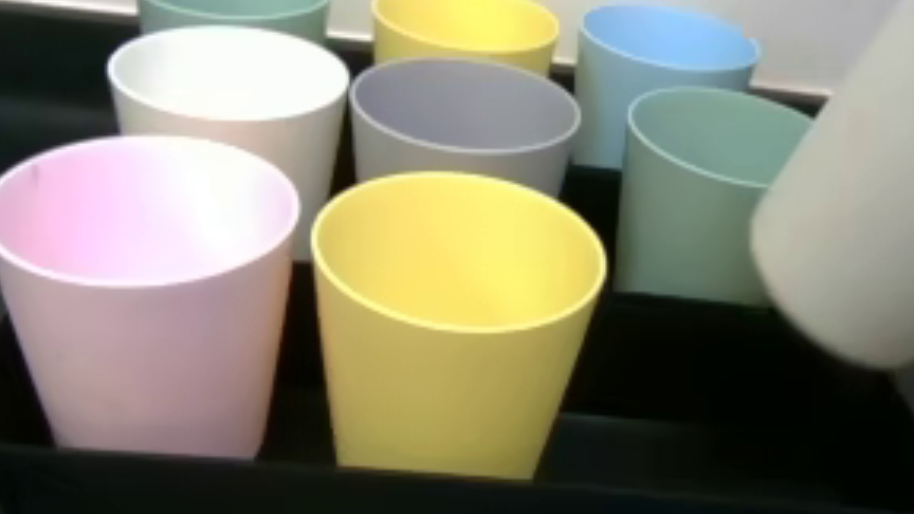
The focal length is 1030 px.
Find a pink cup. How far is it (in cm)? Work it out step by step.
Location: (134, 223)
Edges: (124, 447), (144, 137)
Span in the image = √((144 - 124)² + (447 - 137)²) = 311 px
True span ≈ 8.6 cm
Depth = focal length × true span / span in the image = 1030 × 8.6 / 311 = 28.5 cm
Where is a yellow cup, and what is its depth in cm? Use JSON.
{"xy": [458, 258], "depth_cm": 30.7}
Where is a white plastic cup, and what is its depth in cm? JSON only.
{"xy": [226, 84], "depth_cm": 37.1}
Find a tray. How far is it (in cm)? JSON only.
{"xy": [690, 467], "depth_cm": 34.1}
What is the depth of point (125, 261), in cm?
29.1
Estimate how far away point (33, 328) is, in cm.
24.7
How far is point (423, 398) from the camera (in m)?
0.250
